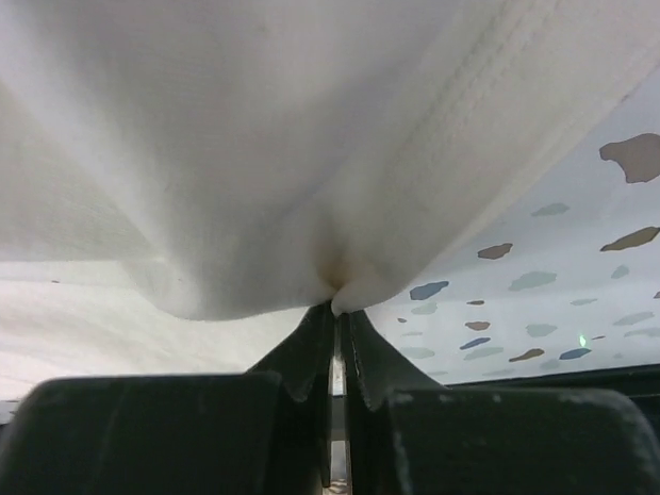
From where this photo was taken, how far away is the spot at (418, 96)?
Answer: 0.081 m
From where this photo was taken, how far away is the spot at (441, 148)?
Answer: 0.090 m
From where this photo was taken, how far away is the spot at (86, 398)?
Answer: 0.033 m
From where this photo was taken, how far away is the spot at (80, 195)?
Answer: 0.104 m
